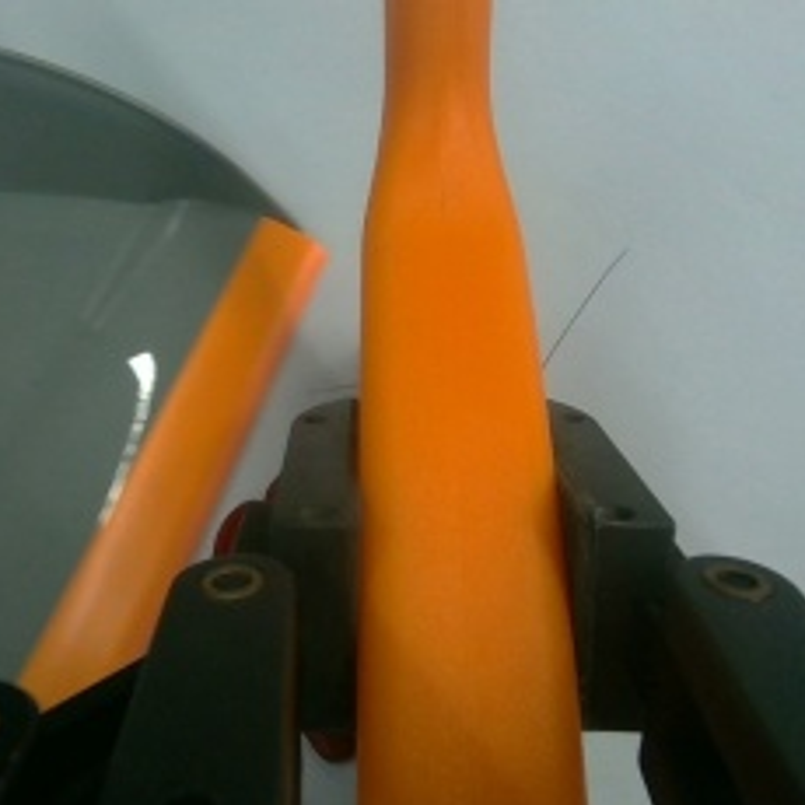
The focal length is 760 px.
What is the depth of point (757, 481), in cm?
16.5
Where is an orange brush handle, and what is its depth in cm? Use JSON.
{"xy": [470, 726], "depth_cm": 7.3}
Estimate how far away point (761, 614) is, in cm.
6.7
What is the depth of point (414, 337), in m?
0.10
